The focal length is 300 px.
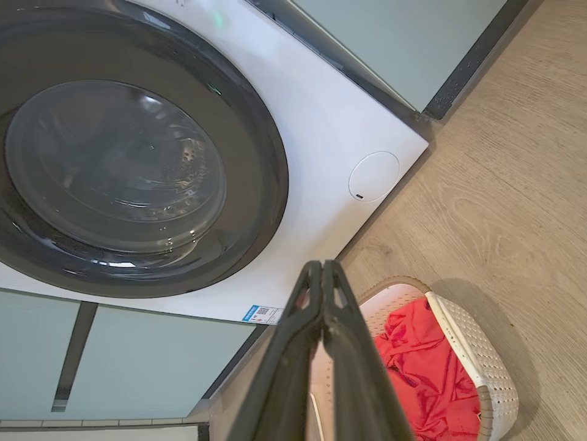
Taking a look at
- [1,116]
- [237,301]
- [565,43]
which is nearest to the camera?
[1,116]

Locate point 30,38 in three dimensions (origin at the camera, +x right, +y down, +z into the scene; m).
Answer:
(-0.286, -0.197, 0.334)

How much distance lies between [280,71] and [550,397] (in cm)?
55.6

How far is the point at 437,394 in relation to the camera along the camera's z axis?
0.396 meters

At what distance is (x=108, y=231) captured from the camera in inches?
21.74

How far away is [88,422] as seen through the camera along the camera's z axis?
953 millimetres

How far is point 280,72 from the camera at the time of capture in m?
0.440

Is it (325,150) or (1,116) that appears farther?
(325,150)

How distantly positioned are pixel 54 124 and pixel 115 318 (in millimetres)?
433

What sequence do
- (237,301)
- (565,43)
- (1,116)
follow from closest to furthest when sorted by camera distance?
(1,116) < (565,43) < (237,301)

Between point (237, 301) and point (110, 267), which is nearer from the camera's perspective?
point (110, 267)

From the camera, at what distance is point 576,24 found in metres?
0.431

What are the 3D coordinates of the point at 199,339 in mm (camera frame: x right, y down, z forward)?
(-246, 310, 808)

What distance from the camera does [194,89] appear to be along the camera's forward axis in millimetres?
397

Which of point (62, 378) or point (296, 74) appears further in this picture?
point (62, 378)

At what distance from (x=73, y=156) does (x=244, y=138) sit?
252mm

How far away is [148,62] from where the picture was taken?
37.0 centimetres

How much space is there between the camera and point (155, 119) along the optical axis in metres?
0.454

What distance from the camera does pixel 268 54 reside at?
422 millimetres

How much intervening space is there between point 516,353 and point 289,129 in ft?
1.524

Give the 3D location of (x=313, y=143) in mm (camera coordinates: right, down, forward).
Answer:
(33, -133, 518)

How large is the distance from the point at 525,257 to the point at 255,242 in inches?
17.39

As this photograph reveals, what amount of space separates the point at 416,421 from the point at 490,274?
240mm
